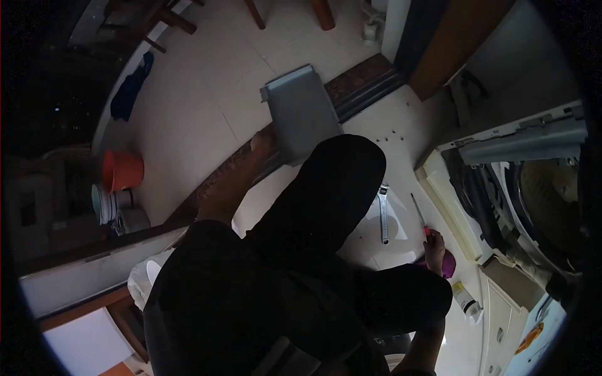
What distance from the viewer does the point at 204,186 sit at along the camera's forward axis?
2.572ft

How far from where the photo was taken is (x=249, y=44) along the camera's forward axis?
2.366ft

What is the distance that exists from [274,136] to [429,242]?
2.205 ft

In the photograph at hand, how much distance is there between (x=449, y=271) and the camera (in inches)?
20.78

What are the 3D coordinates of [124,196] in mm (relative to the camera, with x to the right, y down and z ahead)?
(-1129, 66, 865)

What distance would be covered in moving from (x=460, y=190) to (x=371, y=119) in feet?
1.265

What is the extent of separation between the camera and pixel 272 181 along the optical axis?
2.254ft

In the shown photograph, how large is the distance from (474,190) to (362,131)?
424mm

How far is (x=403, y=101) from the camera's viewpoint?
55.6cm

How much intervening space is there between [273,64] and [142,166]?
1090mm

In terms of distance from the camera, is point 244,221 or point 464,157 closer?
point 464,157

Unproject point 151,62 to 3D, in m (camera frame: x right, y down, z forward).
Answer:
(-1.142, -0.960, 0.917)

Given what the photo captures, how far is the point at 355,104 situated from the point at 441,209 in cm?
47.5

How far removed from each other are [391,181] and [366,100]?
0.295 m

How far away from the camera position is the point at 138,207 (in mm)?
956

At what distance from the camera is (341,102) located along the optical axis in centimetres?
62.3

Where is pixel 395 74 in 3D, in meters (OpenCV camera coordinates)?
(0.353, -0.412, 0.559)

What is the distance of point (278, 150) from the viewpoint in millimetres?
694

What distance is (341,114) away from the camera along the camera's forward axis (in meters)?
0.619
